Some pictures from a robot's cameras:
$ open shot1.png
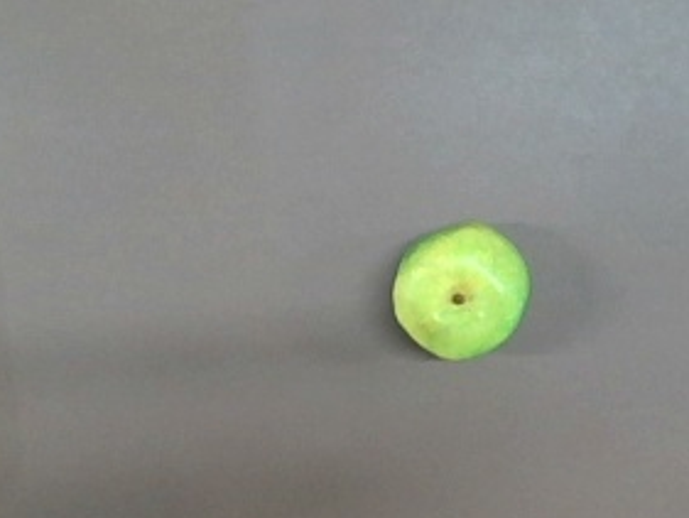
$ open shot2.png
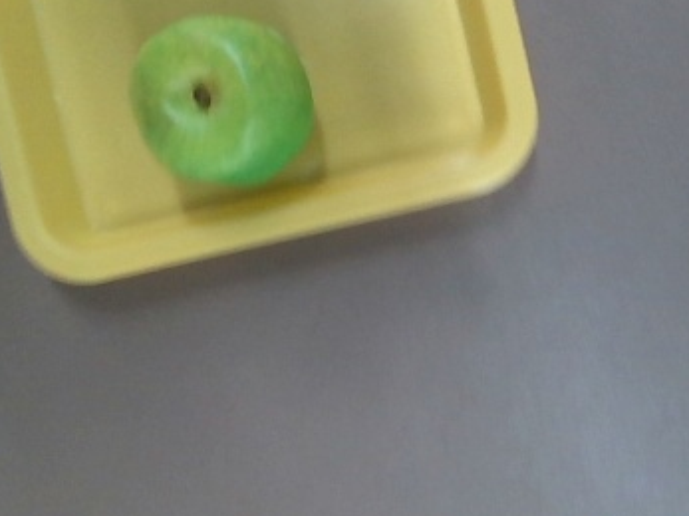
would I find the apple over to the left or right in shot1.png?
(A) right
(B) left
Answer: (A) right
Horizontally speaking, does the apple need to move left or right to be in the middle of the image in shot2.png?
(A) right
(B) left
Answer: (A) right
